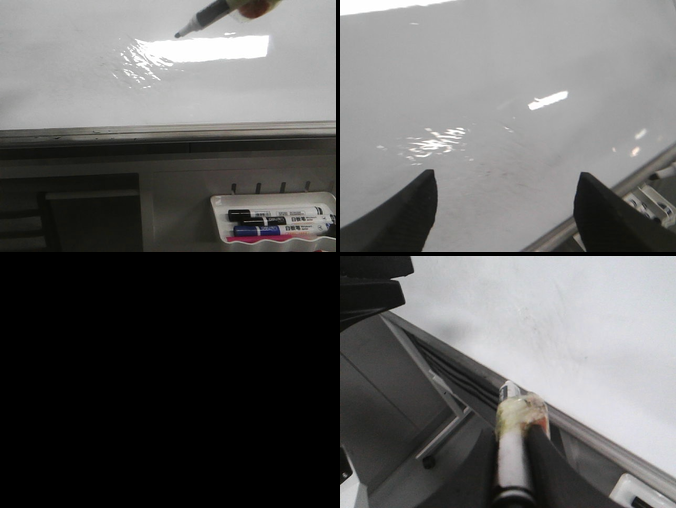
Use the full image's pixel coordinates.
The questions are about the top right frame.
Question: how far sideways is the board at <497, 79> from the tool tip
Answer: It comes to 8 mm left.

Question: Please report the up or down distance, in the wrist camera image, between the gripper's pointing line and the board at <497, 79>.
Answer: Should be 12 mm up.

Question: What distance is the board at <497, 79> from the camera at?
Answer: It's about 273 mm away.

